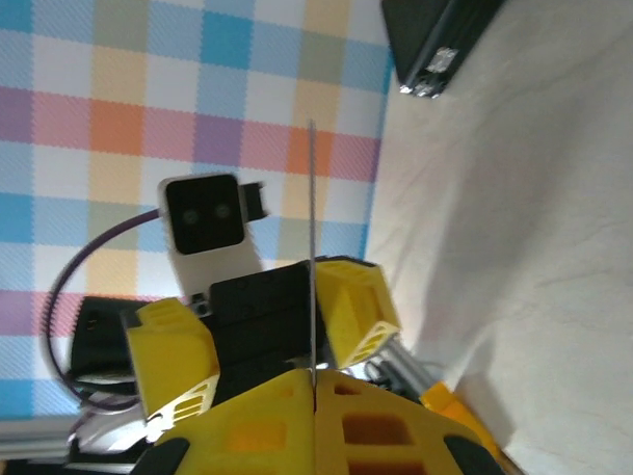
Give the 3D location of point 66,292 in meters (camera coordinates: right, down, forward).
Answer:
(-0.451, 0.099, 0.721)

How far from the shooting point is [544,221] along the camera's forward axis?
37.7 cm

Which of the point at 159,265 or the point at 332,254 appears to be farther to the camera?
the point at 332,254

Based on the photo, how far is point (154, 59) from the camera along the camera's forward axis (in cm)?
70.1

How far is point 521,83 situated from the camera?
1.379 feet

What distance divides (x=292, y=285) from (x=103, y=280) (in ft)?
2.050

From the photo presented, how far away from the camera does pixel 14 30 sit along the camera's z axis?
642mm

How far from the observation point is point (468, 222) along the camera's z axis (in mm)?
485

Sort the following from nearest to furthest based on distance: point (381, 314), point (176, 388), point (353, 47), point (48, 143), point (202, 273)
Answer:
point (176, 388)
point (381, 314)
point (202, 273)
point (48, 143)
point (353, 47)

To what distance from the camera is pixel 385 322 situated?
17.2 cm

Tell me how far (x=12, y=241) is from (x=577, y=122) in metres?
0.841

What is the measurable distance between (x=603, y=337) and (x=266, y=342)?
26.2 centimetres

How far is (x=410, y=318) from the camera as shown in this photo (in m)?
0.603

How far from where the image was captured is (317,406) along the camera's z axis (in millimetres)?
72

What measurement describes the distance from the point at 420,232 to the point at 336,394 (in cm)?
53.6

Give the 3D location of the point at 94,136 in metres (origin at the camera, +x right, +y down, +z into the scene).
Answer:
(-0.388, -0.176, 0.700)

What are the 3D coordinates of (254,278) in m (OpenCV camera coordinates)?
(-0.035, 0.023, 0.226)

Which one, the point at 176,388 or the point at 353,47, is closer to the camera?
the point at 176,388

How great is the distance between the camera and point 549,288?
364 millimetres

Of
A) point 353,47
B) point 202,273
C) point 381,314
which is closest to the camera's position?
point 381,314

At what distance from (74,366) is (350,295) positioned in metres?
0.187

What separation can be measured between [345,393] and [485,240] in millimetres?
416
